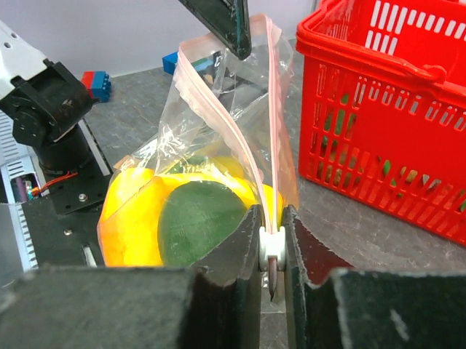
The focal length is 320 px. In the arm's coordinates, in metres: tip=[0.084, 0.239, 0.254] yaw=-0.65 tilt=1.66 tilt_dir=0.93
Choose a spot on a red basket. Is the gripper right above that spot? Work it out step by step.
Red basket: pixel (444, 134)
Going straight down, the gripper lands at: (273, 211)
Error right in the picture ~ 0.191 m
Error up in the picture ~ 0.177 m
Picture right, in the arm's axes = (cos(yaw), sin(yaw)) = (cos(-0.65), sin(-0.65)) = (0.796, -0.605)
Picture up, in the arm's axes = (-sin(yaw), cos(yaw)) = (0.605, 0.796)
Move = error right * picture right + error up * picture up = 0.191 * (0.796, -0.605) + 0.177 * (0.605, 0.796) = (0.259, 0.025) m
Goal = tip + move = (0.084, 0.239) + (0.259, 0.025) = (0.343, 0.264) m
Length of the move = sqrt(0.259**2 + 0.025**2) = 0.260 m
Lined up (within 0.02 m)? 0.260 >= 0.02, so no
